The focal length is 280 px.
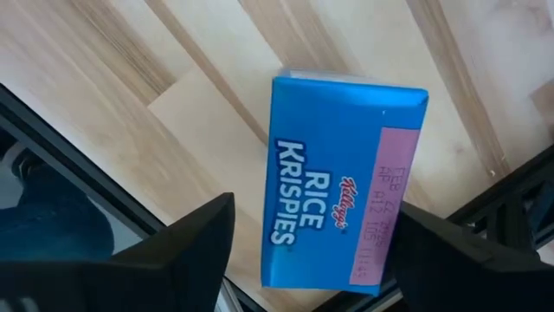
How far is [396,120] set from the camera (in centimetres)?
6.9

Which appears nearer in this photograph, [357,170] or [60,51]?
[357,170]

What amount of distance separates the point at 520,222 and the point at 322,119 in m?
0.235

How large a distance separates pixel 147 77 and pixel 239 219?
0.120 meters

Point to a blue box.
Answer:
(347, 191)

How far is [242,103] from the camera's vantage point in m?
0.190

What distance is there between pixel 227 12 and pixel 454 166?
8.33 inches

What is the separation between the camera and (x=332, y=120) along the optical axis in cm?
7.0

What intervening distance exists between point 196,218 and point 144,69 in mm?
133

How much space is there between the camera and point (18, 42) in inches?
6.30

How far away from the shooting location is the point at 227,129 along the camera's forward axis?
195 mm

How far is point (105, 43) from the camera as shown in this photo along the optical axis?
167mm

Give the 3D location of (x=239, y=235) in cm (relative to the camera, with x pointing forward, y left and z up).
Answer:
(22.4, 3.3, -6.1)

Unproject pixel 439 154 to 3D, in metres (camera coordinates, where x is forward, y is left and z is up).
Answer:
(0.227, -0.129, 0.003)

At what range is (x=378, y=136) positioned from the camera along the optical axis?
0.071 m

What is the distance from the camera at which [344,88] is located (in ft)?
0.220

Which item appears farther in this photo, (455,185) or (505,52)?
(455,185)
